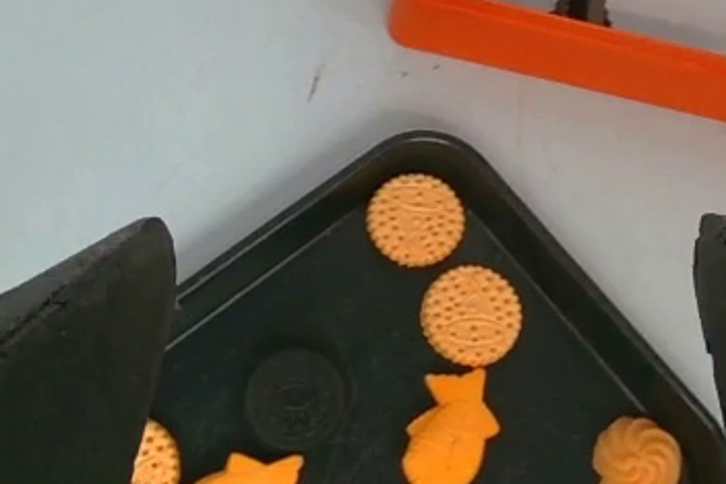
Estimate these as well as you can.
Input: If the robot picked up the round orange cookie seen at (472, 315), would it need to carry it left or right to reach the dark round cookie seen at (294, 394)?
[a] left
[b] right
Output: [a]
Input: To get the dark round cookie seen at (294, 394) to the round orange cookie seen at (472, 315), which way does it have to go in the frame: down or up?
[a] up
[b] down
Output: [a]
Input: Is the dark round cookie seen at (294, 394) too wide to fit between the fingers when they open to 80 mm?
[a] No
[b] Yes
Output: [a]
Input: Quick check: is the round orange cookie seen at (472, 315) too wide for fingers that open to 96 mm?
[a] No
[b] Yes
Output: [a]
